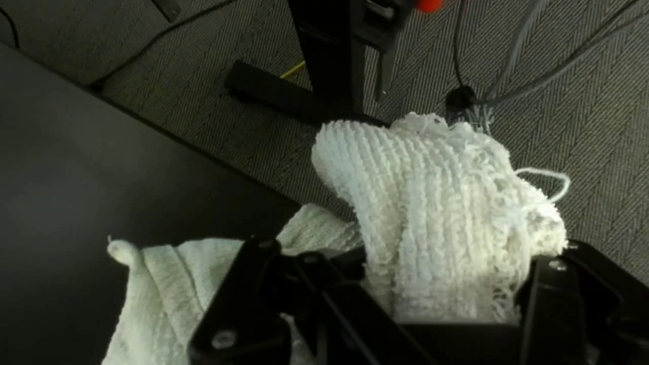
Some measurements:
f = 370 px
- Is the spot at pixel [15, 131] less than 500 mm from the camera?
= Yes
- Quick one: depth of the spot at pixel [570, 108], in millimeters? Leave out the unit.
= 924
- I'd like the distance from the camera to the spot at pixel [21, 336]. Give it in millimeters. Leave out the unit.
= 189
- the spot at pixel [98, 247] vs the spot at pixel [461, 38], which is further away
= spot at pixel [461, 38]
- Tell me if the spot at pixel [224, 83] is nearer to the camera than 460 mm.
= No
